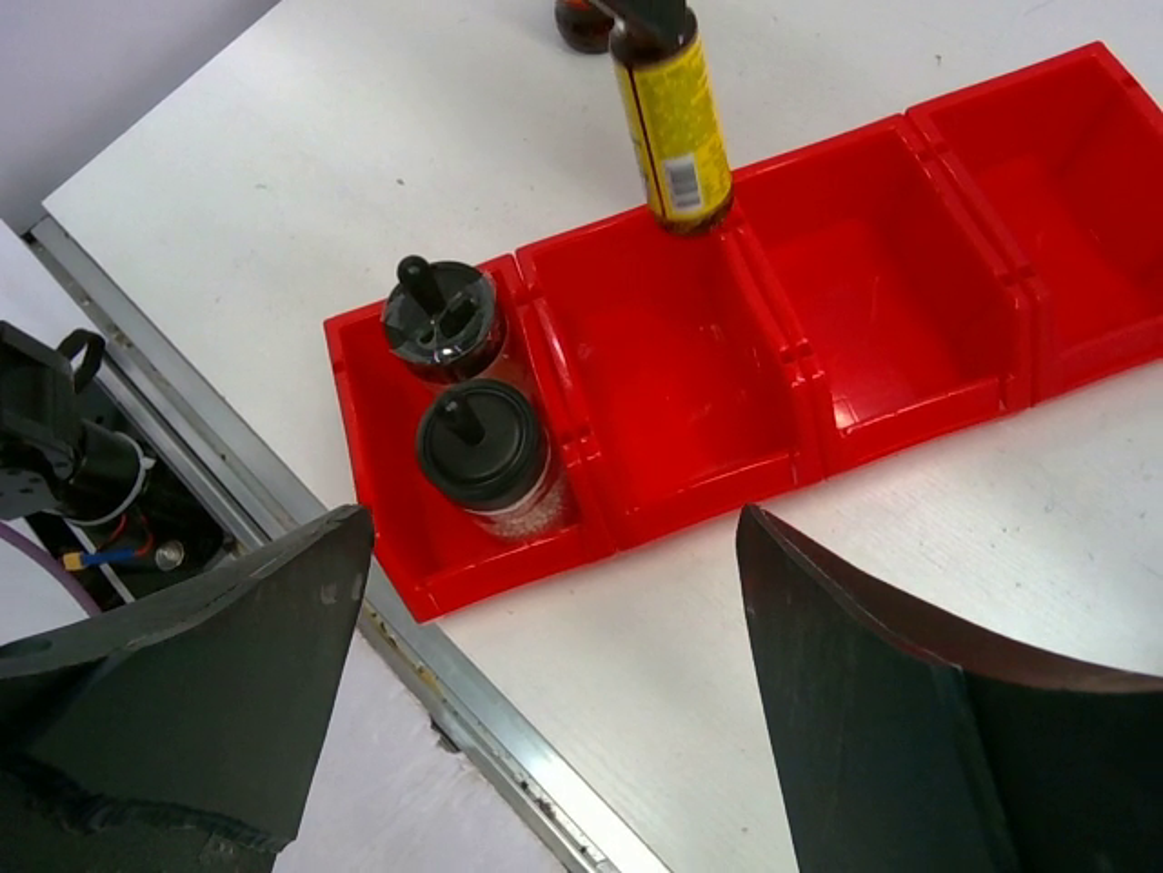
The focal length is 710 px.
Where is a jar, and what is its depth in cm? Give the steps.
Location: (482, 455)
Opposite edges: (439, 490), (547, 436)
Span in the image = √((547 - 439)² + (490 - 436)²) = 121 px
Actual span ≈ 5.7 cm
Depth = focal length · actual span / span in the image = 710 · 5.7 / 121 = 33.4 cm
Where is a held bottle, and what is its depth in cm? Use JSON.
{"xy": [671, 128], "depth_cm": 30.8}
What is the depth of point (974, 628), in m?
0.089
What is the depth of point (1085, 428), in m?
0.410
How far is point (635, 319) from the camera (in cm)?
47.4
